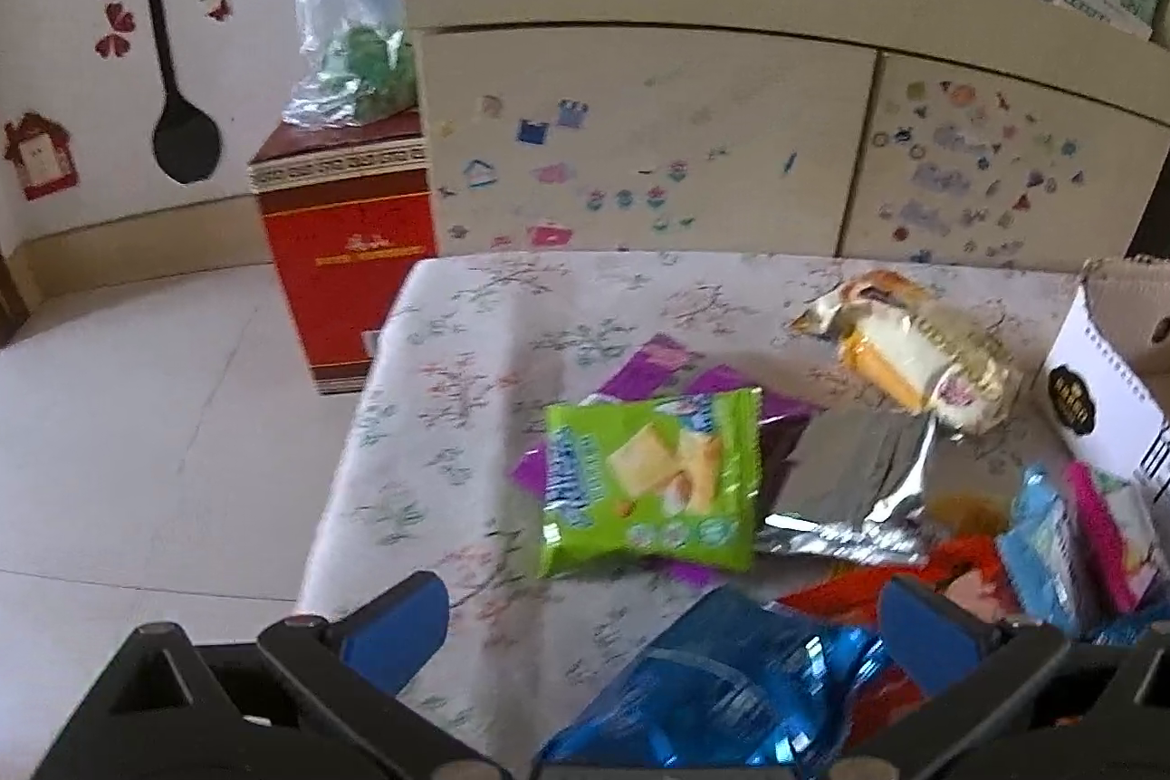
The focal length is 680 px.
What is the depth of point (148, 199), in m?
0.788
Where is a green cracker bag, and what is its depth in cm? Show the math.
Pixel: (639, 476)
Edges: (546, 484), (759, 479)
Apparent size = √((759 - 546)² + (484 - 479)²) = 213 px
Real size ≈ 8.0 cm
Depth = focal length · real size / apparent size = 680 · 8.0 / 213 = 25.5 cm
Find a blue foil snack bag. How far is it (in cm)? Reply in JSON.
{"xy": [741, 684], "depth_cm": 16.4}
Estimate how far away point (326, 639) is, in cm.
9.0
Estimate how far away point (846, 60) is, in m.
0.347
